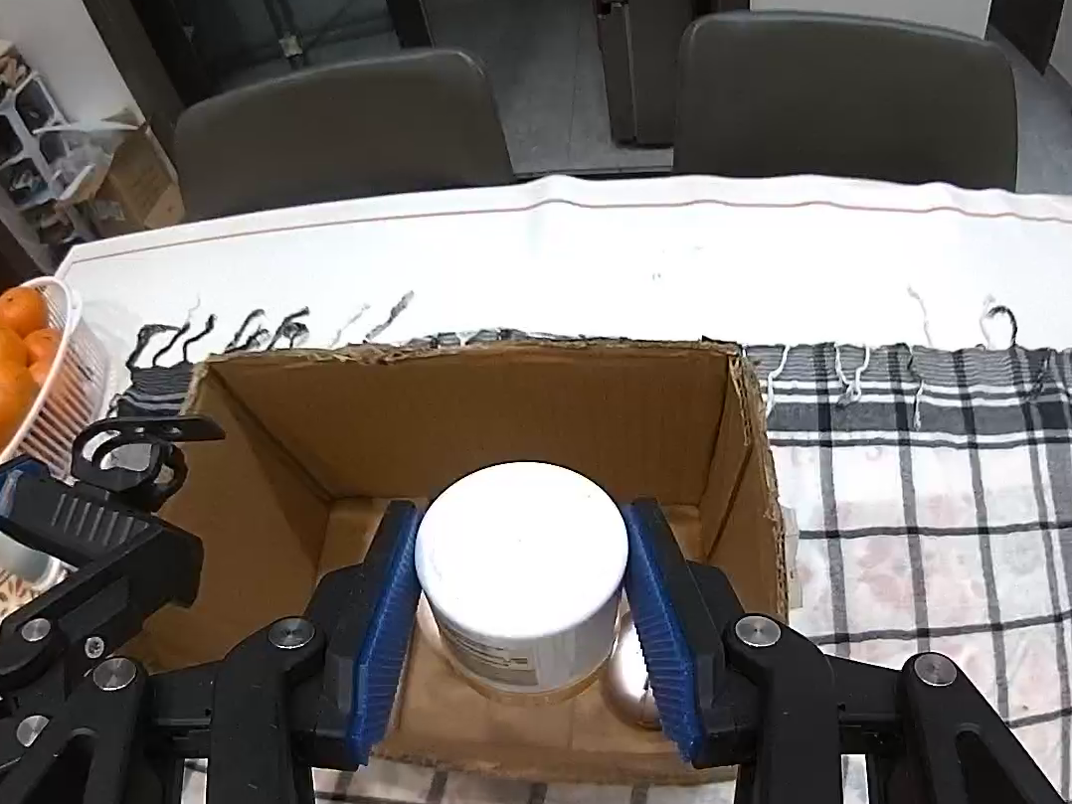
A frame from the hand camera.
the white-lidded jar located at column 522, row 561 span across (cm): 3.7
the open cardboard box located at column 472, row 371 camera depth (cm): 23.8
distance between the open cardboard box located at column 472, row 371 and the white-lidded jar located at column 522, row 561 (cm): 13.7
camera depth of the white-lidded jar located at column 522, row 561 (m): 0.106
